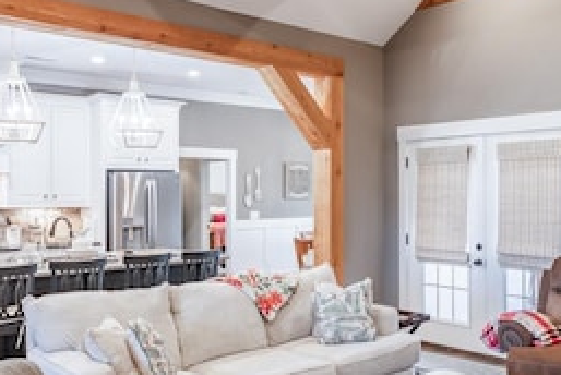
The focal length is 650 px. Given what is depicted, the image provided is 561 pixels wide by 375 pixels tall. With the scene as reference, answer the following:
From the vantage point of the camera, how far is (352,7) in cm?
610

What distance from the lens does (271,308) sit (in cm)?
445

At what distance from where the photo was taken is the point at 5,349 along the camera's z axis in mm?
4973

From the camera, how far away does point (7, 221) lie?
7.85 m

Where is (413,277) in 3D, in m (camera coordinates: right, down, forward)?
(1.36, 0.93, 6.41)

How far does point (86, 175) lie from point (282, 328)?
4.33 metres

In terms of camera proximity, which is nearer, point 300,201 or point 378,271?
point 378,271

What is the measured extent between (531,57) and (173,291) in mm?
3605

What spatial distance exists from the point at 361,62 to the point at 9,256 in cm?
414

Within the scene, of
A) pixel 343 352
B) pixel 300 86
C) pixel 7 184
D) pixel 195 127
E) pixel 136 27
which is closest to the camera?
pixel 343 352

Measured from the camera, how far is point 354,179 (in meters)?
6.46

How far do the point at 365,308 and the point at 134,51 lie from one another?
3.87 m

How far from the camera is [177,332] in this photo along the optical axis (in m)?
4.01

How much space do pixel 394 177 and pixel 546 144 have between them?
5.65 feet

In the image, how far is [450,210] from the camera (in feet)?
19.9

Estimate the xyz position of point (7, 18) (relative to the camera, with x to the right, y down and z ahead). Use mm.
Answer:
(-1723, -1065, 4457)

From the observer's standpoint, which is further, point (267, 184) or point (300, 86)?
point (267, 184)

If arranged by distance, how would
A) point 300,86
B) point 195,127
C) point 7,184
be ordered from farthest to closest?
point 195,127
point 7,184
point 300,86

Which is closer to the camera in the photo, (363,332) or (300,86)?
(363,332)

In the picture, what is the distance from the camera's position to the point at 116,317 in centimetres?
382

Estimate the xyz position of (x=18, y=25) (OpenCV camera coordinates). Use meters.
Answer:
(-1.71, -1.06, 4.60)

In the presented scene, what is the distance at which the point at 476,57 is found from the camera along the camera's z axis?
19.5 ft

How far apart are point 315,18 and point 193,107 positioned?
11.2ft
